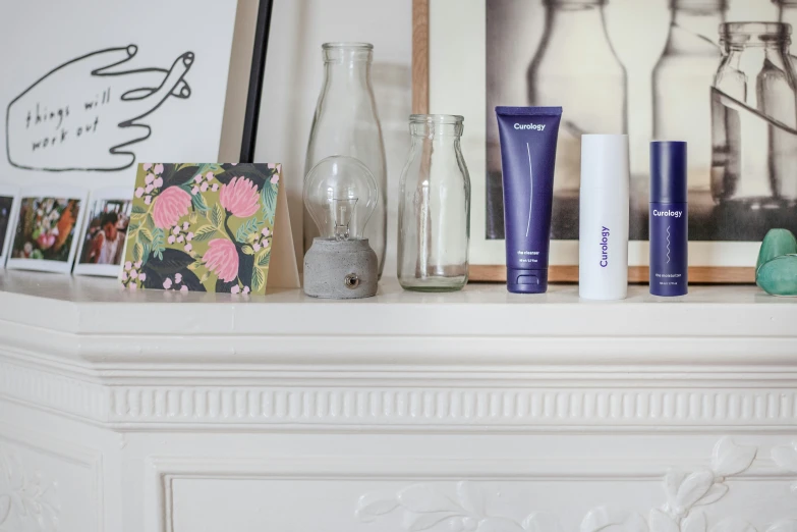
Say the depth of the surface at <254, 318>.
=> roughly 960 mm
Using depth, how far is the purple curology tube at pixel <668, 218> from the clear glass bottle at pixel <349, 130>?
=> roughly 296 mm
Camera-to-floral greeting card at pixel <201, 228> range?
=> roughly 1036 mm
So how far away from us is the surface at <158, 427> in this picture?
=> roughly 1005 mm
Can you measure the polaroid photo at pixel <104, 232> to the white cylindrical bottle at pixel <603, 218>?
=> roughly 466 mm
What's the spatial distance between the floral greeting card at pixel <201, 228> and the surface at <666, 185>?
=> roughly 395 mm
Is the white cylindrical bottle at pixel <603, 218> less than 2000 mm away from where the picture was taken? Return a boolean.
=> true
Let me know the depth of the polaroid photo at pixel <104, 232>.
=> roughly 1126 mm
